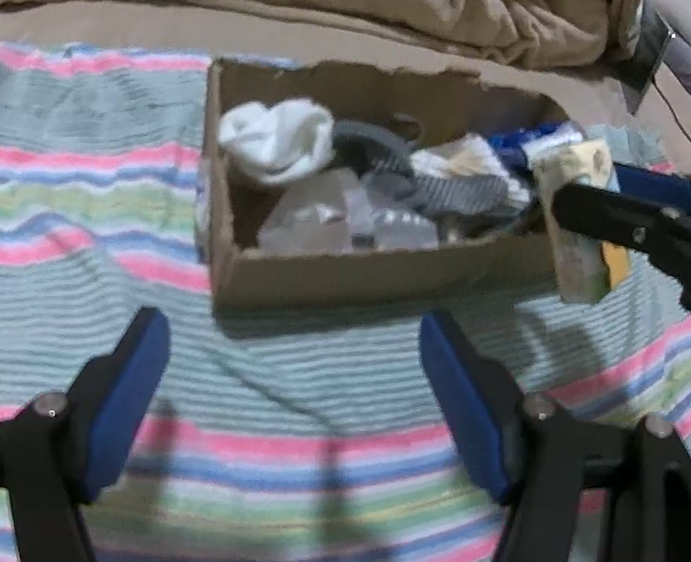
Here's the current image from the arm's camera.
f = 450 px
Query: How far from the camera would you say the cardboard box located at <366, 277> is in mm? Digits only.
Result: 203
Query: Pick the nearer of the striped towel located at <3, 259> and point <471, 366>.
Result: point <471, 366>
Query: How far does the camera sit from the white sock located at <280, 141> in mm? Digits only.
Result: 177
